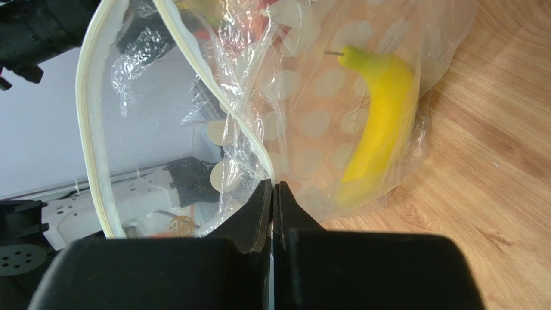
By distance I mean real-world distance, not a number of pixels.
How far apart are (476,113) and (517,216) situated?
0.263 ft

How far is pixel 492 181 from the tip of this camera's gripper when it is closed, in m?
0.178

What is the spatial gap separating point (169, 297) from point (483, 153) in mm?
249

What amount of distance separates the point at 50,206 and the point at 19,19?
317mm

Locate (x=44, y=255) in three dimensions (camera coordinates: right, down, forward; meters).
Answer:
(-0.336, 0.149, 0.406)

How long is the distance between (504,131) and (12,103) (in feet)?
2.670

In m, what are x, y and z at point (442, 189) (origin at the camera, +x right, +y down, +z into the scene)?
(0.150, 0.031, 0.241)

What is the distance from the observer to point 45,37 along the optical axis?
0.274 m

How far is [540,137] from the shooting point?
180 mm

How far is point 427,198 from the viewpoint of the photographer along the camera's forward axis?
255 mm

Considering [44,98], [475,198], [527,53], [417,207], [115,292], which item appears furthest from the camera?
[44,98]

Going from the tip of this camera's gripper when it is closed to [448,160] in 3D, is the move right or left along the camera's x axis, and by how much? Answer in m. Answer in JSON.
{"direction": "right", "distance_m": 0.149}

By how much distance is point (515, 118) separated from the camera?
0.188 metres

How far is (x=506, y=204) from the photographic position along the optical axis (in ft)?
0.668

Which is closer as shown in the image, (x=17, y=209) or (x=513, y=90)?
(x=513, y=90)

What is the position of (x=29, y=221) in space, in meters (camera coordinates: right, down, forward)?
(-0.370, 0.103, 0.419)

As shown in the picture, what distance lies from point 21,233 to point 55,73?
35.5 cm

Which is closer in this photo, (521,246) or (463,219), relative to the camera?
(521,246)

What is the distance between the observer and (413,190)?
10.48 inches

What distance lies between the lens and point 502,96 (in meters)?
0.192

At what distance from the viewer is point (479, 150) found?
0.211 m

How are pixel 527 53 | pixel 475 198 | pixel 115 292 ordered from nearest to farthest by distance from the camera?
1. pixel 115 292
2. pixel 527 53
3. pixel 475 198

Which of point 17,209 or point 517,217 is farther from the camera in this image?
point 17,209

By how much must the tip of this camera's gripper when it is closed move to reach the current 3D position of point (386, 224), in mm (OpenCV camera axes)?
(126, 59, 153)

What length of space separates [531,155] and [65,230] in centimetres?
57.6

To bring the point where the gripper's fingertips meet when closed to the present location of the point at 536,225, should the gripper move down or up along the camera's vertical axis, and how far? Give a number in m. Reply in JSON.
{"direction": "down", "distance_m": 0.033}

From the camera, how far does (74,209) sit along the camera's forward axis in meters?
0.456
